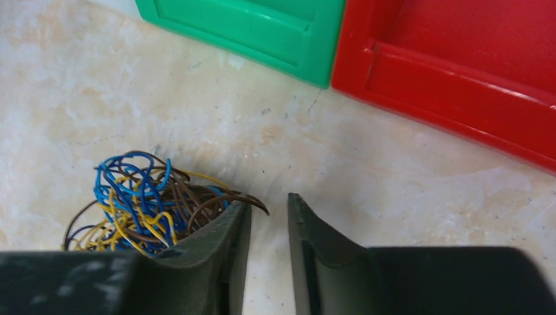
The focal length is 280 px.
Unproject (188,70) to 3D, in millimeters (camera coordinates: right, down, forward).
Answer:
(-61, -60, 192)

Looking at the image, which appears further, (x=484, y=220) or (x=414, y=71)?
(x=484, y=220)

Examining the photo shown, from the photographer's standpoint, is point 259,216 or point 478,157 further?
point 259,216

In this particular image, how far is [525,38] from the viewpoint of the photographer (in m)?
0.131

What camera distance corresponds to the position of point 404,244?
14.6cm

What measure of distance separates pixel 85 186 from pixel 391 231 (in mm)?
222

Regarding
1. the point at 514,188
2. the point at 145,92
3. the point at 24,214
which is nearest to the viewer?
the point at 514,188

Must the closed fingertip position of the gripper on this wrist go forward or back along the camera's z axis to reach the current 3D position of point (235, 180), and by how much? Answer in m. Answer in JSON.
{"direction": "forward", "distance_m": 0.029}

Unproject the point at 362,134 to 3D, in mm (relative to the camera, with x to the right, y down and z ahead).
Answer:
(46, -13, 155)

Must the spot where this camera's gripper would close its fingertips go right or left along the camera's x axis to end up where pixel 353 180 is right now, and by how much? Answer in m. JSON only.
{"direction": "right", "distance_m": 0.045}

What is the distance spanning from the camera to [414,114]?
11.8 cm

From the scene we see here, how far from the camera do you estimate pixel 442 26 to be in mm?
142

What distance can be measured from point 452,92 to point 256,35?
88 mm

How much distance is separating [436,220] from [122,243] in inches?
6.70

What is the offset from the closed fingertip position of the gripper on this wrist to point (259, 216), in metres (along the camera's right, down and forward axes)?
(-0.007, 0.014, 0.023)

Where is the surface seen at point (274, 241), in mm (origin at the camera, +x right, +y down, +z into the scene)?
(-2, 49, 168)

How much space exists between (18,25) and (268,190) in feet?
0.912

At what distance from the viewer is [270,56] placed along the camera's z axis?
137 mm

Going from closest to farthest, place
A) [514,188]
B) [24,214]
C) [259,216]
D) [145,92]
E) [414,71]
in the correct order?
[414,71] < [514,188] < [259,216] < [145,92] < [24,214]

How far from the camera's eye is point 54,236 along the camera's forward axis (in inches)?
8.99

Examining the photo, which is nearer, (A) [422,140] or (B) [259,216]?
(A) [422,140]

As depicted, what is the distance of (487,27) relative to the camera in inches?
5.34

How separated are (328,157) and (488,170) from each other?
0.078 m

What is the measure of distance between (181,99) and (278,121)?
72 millimetres

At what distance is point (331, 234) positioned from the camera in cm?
9.1

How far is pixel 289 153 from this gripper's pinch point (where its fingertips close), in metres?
0.032

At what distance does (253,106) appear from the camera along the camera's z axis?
17.6cm
